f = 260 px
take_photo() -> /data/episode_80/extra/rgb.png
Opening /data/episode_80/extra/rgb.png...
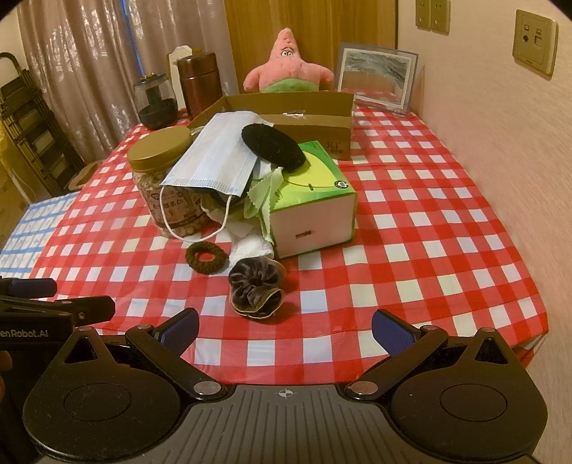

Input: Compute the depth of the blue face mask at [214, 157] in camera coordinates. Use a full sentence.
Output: From the viewpoint of this photo, the blue face mask at [214, 157] is 27.3 centimetres away.
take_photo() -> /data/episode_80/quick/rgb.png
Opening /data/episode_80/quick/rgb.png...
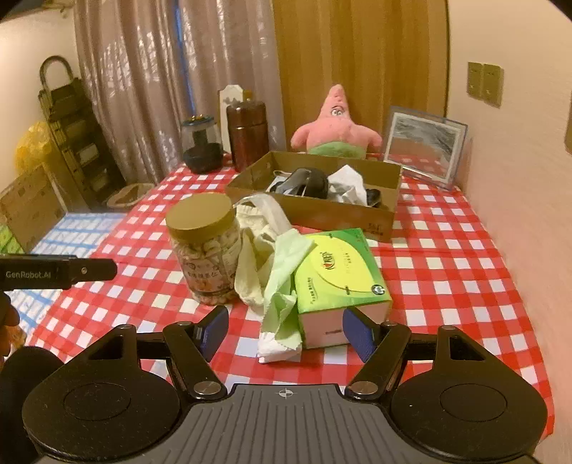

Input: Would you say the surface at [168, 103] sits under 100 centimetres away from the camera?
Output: No
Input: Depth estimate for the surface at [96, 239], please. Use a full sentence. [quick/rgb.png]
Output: Measured from the camera, the surface at [96, 239] is 104.2 centimetres away.
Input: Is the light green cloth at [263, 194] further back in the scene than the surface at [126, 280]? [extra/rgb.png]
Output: No
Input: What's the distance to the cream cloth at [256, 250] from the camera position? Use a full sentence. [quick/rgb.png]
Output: The estimated depth of the cream cloth at [256, 250] from the camera is 40.4 centimetres.
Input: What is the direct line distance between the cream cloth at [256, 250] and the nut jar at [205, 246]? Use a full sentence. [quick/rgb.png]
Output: Measured in 3D, the distance from the cream cloth at [256, 250] to the nut jar at [205, 246] is 10.0 centimetres.
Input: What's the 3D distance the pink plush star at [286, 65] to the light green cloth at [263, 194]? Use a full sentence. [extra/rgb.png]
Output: The real-world distance between the pink plush star at [286, 65] and the light green cloth at [263, 194] is approximately 50.3 centimetres.
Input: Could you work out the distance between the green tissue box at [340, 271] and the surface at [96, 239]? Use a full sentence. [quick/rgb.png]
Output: The distance separating the green tissue box at [340, 271] and the surface at [96, 239] is roughly 122.1 centimetres.
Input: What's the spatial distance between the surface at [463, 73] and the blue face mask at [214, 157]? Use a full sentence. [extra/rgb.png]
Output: Measured in 3D, the distance from the surface at [463, 73] to the blue face mask at [214, 157] is 47.9 centimetres.
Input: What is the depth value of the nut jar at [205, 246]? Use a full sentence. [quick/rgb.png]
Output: Looking through the camera, the nut jar at [205, 246] is about 31.9 centimetres away.
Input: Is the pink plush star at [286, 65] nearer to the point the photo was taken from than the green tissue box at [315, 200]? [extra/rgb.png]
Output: No
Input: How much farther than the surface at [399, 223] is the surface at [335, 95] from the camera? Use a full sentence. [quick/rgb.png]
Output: Compared with the surface at [399, 223], the surface at [335, 95] is farther from the lens by 16.1 centimetres.
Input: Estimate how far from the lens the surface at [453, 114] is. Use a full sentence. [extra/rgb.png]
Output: Relative to the camera, the surface at [453, 114] sits at a depth of 41.9 centimetres.
